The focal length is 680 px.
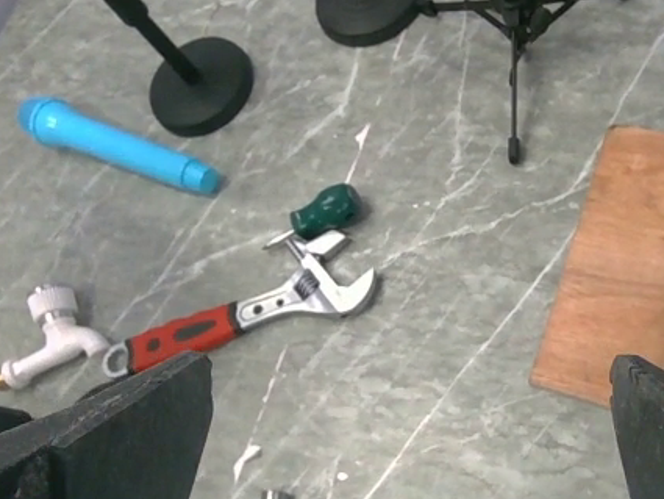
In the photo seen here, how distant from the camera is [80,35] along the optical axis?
81.7cm

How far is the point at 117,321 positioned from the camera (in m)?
0.646

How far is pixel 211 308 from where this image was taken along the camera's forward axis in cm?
59.4

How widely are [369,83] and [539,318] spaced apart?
28.0cm

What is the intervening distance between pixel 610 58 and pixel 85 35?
576mm

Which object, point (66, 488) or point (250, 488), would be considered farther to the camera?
point (250, 488)

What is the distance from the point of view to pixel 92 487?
0.337ft

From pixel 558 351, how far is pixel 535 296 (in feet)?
0.167

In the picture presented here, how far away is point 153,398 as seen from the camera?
0.402 ft

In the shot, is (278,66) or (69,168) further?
(69,168)

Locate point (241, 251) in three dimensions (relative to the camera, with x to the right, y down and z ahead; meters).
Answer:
(-0.078, 0.002, 0.625)

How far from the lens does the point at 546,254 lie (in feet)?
1.694

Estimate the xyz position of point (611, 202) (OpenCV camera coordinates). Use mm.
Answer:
(216, -37, 501)

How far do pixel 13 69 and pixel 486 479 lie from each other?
70.0 centimetres

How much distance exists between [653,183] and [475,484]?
0.862 feet

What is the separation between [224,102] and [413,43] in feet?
0.622

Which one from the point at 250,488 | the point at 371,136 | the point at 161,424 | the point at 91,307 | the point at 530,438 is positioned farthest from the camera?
the point at 91,307

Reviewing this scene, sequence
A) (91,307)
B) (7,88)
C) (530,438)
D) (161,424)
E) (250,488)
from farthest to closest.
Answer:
(7,88) > (91,307) > (250,488) > (530,438) > (161,424)

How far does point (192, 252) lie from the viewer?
644 millimetres

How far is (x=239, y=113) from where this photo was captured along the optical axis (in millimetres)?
687

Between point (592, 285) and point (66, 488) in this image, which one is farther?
point (592, 285)

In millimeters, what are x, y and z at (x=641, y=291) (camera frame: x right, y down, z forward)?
(225, 30, 465)

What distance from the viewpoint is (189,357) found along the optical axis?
14.4 cm
